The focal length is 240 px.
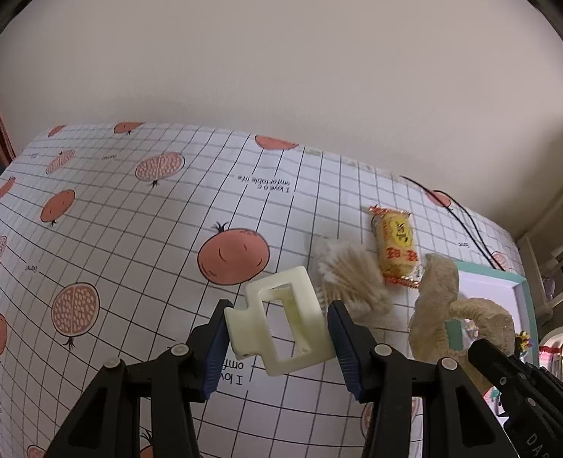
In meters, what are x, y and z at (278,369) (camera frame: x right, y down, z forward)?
(-0.001, 0.067, 0.098)

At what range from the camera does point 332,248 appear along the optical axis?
0.212m

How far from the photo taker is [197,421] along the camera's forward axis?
12.8 cm

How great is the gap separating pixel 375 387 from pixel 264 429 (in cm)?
13.3

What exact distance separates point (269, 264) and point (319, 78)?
0.286 m

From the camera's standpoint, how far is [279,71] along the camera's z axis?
30.5 cm

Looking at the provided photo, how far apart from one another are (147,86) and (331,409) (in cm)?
55.4

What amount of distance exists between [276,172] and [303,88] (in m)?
0.155

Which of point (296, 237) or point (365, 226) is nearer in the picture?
point (296, 237)

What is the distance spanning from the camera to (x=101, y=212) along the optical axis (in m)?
0.231

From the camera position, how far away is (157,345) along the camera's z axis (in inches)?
6.31

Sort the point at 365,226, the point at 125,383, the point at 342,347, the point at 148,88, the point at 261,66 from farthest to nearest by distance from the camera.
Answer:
the point at 148,88, the point at 261,66, the point at 365,226, the point at 342,347, the point at 125,383

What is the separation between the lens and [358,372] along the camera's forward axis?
0.068 metres

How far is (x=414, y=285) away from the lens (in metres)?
0.219

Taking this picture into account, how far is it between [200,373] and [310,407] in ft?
0.442

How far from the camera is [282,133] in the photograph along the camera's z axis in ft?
1.289

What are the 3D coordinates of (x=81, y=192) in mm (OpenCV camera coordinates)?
(-288, -59, 245)

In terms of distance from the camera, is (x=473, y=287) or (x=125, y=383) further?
(x=473, y=287)

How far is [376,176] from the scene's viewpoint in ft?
1.102

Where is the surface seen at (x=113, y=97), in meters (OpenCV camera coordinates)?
(-0.363, -0.295, 0.353)

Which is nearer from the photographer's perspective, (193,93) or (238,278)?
(238,278)

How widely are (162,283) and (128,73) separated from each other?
0.430m

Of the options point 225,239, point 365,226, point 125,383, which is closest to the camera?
point 125,383
